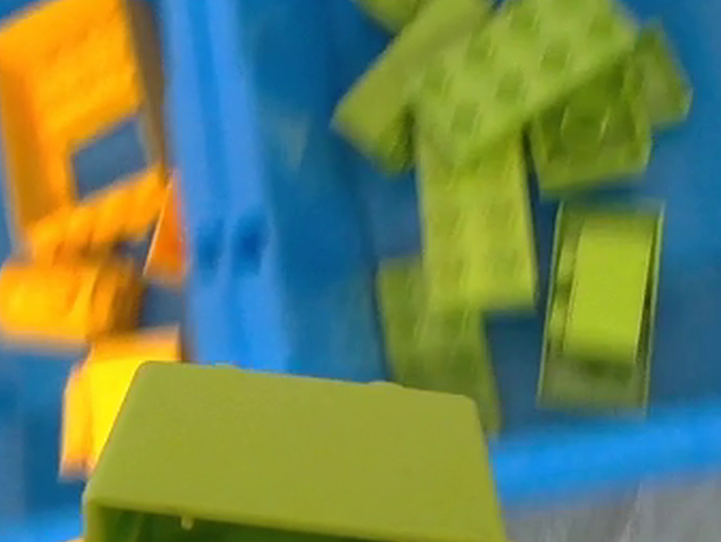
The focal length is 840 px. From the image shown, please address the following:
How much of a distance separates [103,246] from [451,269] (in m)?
0.139

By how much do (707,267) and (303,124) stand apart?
0.136 metres

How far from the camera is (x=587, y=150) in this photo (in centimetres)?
26.1

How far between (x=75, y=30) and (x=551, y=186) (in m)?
0.200

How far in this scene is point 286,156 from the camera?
0.222 m

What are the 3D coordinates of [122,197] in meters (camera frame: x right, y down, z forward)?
(-0.088, -0.027, 0.301)

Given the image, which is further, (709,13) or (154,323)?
(154,323)

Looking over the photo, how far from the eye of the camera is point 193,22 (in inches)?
8.48

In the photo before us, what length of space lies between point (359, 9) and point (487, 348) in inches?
5.62

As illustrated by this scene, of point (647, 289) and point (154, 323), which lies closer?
point (647, 289)

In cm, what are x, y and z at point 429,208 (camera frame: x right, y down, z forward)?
(2.1, -2.0, 26.6)

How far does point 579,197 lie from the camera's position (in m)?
0.282

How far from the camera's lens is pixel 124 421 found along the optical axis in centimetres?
7.0

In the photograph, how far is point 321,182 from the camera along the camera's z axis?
25.3 cm

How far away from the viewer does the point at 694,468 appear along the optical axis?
8.49 inches

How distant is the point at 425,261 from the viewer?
0.263m

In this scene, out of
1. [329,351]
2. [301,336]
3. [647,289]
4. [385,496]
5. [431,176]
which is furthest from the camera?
[431,176]

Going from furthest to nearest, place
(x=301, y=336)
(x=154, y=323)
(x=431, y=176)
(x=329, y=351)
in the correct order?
1. (x=154, y=323)
2. (x=431, y=176)
3. (x=329, y=351)
4. (x=301, y=336)

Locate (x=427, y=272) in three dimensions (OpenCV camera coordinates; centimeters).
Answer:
(2.0, 0.0, 26.2)

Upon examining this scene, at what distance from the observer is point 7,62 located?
334 mm

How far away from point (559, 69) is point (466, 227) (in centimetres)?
5.4

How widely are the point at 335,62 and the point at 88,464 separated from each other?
171mm

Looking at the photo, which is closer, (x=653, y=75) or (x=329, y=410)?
(x=329, y=410)
